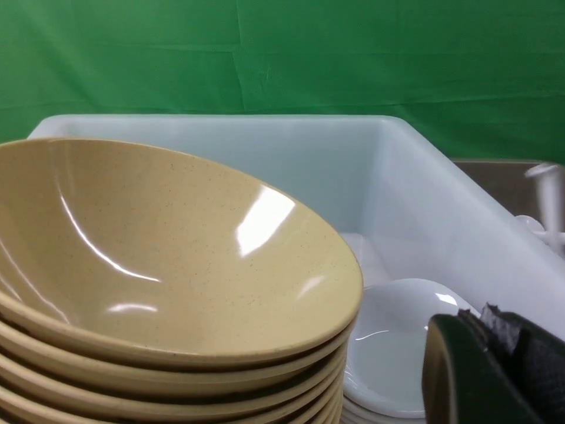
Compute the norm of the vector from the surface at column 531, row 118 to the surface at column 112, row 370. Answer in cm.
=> 69.7
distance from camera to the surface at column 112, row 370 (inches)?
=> 7.6
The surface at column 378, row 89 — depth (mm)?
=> 700
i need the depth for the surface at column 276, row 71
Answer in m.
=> 0.680
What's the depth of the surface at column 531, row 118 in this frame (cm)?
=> 73.3
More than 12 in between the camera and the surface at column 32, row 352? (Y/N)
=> N
